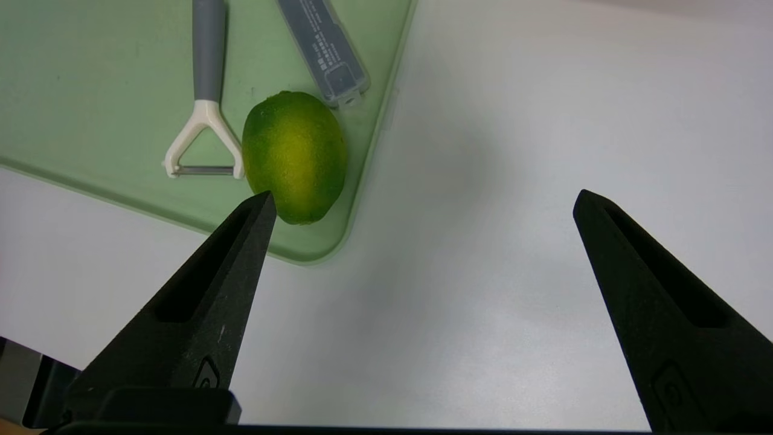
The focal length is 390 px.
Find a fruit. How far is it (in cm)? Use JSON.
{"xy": [293, 147], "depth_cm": 22.8}
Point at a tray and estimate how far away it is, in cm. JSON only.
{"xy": [98, 76], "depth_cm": 32.7}
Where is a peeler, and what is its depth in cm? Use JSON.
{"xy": [205, 104], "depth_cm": 29.2}
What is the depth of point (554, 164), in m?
0.261
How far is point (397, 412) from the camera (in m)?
0.272
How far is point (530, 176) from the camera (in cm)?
26.4
